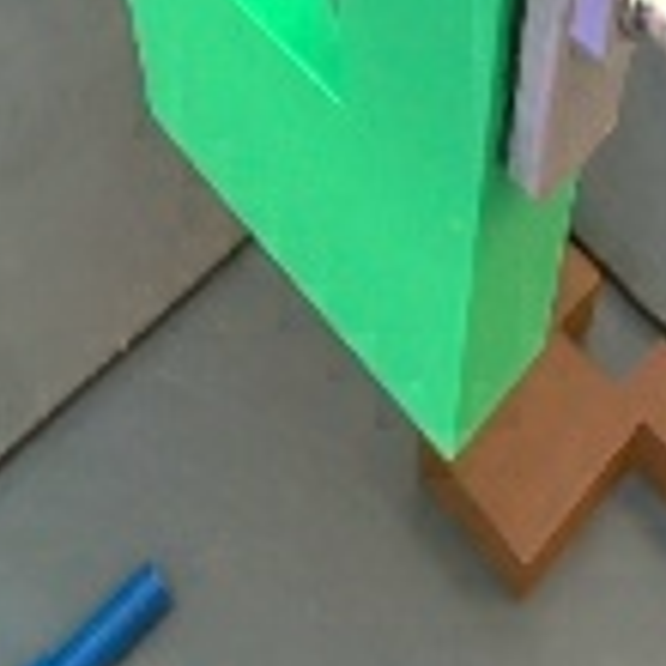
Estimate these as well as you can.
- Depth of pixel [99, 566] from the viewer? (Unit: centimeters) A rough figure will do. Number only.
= 40
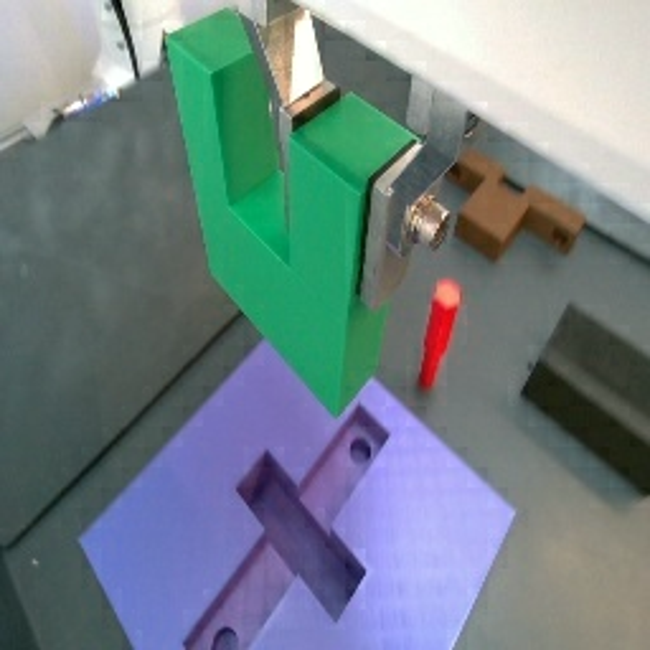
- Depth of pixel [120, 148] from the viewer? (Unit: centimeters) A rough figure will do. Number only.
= 39
